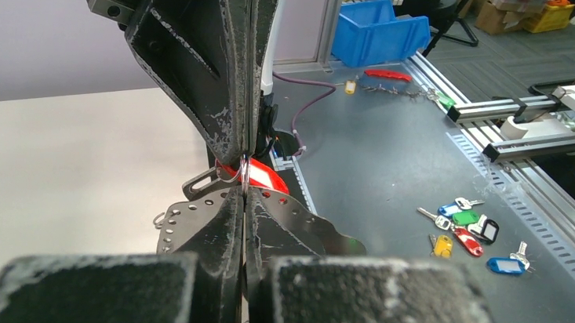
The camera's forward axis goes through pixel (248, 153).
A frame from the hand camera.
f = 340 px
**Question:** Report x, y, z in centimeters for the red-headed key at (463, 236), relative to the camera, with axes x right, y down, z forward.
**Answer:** (33.7, 13.1, 52.6)

